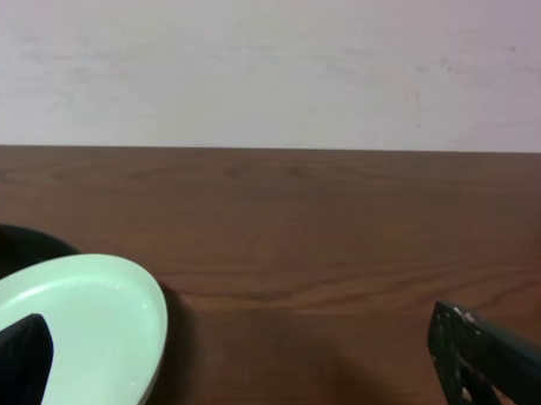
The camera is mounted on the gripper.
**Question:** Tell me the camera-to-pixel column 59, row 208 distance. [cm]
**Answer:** 42.6

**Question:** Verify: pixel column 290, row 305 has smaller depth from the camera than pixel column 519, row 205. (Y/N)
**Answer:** Y

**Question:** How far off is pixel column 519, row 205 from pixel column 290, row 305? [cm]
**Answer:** 35.3

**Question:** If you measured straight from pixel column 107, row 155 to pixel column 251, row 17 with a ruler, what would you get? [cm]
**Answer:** 28.8

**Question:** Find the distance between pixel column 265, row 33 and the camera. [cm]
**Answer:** 52.0

